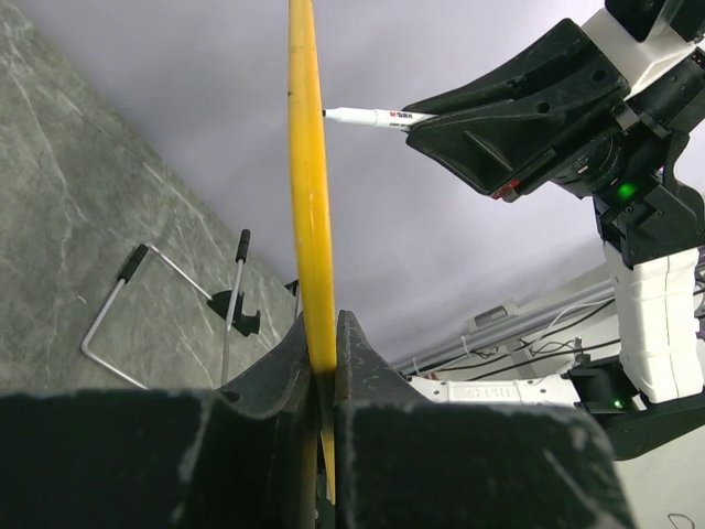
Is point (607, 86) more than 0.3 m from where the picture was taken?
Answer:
nope
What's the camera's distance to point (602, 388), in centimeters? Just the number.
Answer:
47.2
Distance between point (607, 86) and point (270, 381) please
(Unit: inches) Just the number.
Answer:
9.7
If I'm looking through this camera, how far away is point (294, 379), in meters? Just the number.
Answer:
0.089
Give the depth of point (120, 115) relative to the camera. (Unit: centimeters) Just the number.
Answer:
53.3
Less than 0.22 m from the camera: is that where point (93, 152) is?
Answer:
nope
